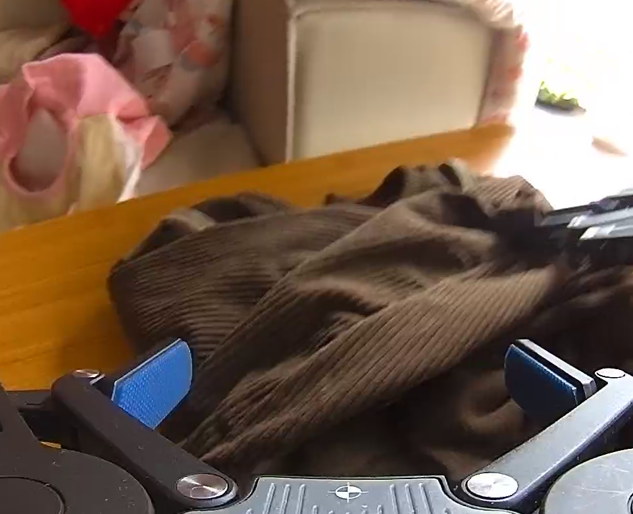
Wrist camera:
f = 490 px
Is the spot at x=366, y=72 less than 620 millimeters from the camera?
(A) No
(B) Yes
B
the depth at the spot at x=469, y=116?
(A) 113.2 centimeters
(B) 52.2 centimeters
B
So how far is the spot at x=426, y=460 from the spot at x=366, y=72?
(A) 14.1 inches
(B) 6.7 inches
A
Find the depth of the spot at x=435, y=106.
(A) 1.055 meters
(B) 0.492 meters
B
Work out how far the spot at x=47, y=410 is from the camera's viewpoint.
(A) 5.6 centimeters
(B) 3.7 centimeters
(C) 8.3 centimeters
C
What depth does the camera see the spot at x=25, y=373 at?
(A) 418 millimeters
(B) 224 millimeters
B
